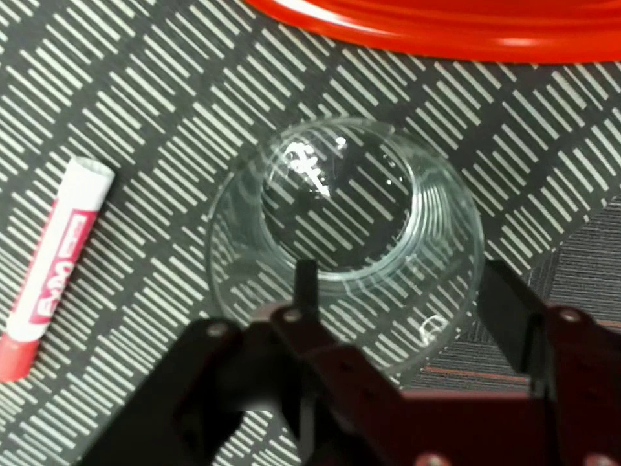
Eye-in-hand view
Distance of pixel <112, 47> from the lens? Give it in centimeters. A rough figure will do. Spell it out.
twenty-one centimetres
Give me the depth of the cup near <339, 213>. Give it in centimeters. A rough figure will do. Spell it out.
twenty-one centimetres
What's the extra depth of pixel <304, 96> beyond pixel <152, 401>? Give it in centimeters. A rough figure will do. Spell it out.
twelve centimetres
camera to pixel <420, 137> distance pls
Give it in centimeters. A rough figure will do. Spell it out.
twenty-one centimetres
